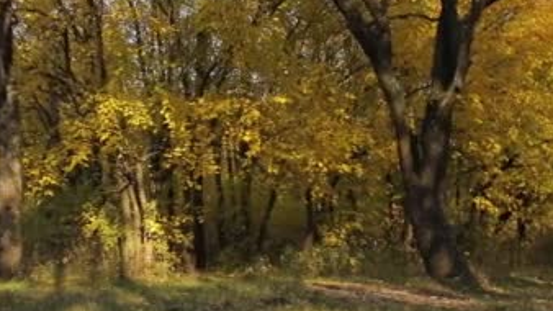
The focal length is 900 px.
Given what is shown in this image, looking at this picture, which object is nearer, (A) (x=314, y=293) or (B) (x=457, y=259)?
(A) (x=314, y=293)

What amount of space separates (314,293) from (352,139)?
38.9 feet

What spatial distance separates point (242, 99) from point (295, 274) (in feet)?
15.3

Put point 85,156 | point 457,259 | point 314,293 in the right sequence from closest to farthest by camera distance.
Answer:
point 314,293
point 457,259
point 85,156

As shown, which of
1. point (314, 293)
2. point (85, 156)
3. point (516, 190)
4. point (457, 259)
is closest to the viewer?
point (314, 293)

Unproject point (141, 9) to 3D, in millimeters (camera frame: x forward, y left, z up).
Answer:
(23751, 3594, 3908)

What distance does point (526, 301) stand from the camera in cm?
1148

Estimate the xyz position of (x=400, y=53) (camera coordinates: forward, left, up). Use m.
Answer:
(24.94, -3.36, 2.80)

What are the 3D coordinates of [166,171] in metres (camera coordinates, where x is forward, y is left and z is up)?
(24.92, 3.06, -0.44)

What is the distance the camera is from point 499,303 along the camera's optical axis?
1105cm

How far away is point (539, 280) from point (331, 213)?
11.6 m

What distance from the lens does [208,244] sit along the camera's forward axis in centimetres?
2979

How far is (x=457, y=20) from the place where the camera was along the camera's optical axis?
17.3 m

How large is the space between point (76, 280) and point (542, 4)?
14.4 meters

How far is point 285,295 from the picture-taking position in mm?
10565

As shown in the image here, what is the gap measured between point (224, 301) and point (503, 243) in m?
22.5

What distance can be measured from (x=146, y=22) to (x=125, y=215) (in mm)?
5181

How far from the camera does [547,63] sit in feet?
82.2

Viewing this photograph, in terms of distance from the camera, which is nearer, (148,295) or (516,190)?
(148,295)

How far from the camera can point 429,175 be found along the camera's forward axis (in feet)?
56.6

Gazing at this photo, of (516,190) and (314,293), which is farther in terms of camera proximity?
(516,190)

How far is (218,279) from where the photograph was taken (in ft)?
61.6

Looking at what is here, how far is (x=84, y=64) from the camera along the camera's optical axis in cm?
2464
